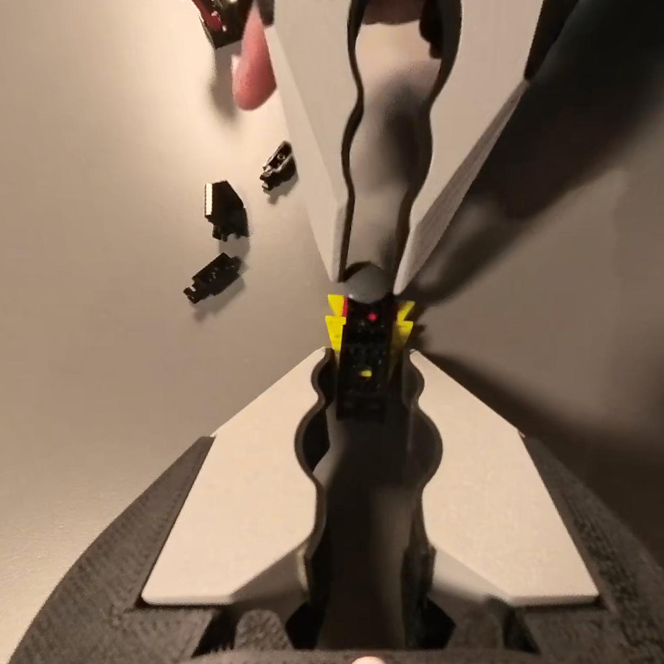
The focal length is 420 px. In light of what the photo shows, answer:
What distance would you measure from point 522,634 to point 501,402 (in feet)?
0.32

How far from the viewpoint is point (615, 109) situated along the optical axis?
0.643 feet

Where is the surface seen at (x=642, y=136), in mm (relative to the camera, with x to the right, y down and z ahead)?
(138, -84, 188)

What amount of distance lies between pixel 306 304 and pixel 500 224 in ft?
0.28

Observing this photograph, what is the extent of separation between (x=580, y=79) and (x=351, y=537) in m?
0.23

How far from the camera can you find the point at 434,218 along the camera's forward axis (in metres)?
0.13

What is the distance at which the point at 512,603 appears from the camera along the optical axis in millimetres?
55

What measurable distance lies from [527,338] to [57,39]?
0.26 meters

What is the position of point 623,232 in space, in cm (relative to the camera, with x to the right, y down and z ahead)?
(12.0, -4.0, 16.9)

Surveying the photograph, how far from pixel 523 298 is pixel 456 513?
113 mm

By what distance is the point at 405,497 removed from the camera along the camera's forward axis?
132 mm

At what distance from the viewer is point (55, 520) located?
0.459ft

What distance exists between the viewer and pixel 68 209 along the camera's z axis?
0.639ft

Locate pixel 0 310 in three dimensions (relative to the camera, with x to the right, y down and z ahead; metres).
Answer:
(-0.123, -0.005, 0.176)

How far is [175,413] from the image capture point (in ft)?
0.50

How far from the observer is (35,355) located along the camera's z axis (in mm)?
167

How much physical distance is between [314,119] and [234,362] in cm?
8.2

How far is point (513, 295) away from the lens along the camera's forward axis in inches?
6.34
